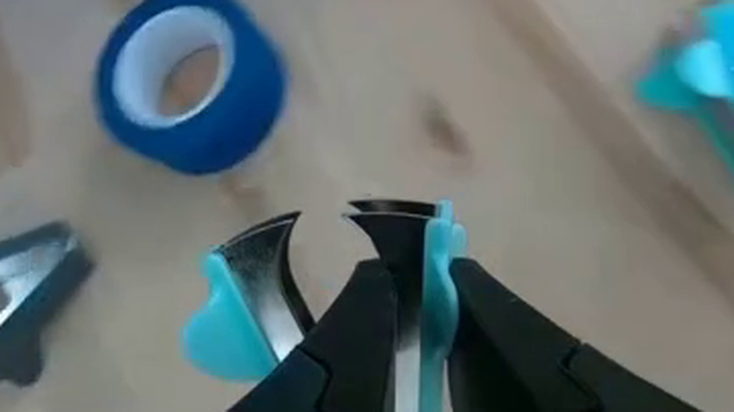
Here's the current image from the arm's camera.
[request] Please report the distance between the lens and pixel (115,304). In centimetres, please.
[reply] 22.8 centimeters
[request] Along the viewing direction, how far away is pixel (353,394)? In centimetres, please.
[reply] 6.5 centimeters
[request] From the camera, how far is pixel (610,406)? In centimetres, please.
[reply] 6.2 centimeters
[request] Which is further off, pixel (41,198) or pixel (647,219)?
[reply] pixel (41,198)
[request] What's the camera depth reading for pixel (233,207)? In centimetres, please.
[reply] 22.5 centimeters
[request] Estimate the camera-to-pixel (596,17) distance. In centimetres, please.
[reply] 20.9 centimeters
